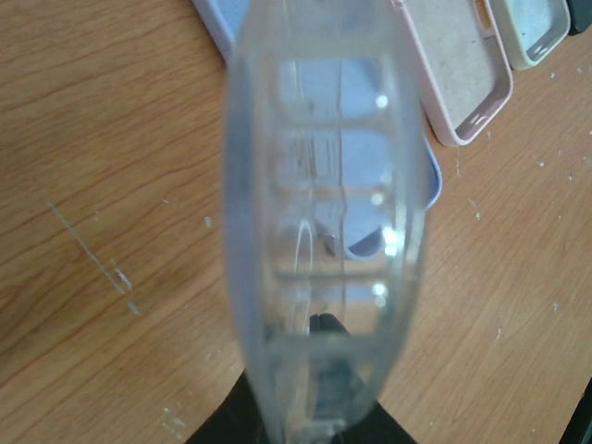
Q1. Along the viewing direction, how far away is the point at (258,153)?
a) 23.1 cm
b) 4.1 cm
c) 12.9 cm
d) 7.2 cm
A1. c

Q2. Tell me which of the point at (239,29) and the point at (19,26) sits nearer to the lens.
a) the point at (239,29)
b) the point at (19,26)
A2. b

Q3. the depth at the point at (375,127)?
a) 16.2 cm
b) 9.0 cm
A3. a

